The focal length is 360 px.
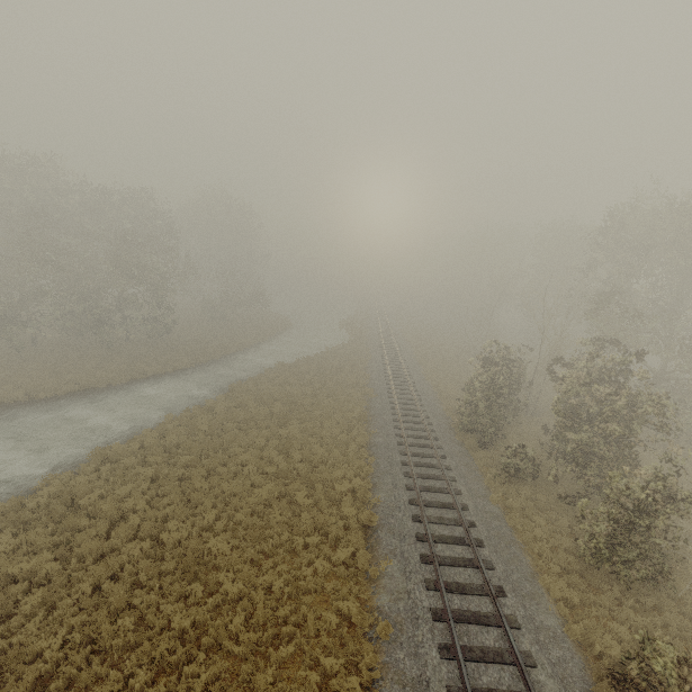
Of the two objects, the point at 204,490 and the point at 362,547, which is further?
the point at 204,490

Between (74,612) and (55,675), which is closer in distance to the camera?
(55,675)

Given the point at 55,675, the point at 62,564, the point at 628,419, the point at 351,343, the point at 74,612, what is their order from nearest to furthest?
the point at 55,675 → the point at 74,612 → the point at 62,564 → the point at 628,419 → the point at 351,343

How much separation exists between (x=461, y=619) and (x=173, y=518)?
10.8 meters

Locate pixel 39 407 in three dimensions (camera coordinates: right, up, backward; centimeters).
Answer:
(-1892, -385, -2236)

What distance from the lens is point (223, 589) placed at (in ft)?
36.5

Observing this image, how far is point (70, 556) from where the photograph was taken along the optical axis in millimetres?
11899

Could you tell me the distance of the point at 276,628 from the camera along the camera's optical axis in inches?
395

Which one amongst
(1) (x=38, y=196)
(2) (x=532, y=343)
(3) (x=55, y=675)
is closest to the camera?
(3) (x=55, y=675)

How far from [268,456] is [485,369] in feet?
46.5

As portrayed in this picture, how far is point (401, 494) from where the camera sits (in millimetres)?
15711

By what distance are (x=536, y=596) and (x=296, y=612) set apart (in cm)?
757

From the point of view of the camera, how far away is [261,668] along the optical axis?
8.88 metres

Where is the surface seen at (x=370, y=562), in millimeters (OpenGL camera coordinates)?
(863, -7527, -12523)

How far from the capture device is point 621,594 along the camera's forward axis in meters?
12.1

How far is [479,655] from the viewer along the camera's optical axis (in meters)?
9.35

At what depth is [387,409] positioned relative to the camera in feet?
80.9

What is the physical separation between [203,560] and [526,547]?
39.0 feet

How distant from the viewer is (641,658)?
29.2ft

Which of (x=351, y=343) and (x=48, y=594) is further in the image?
(x=351, y=343)

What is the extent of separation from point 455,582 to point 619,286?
22.3 meters
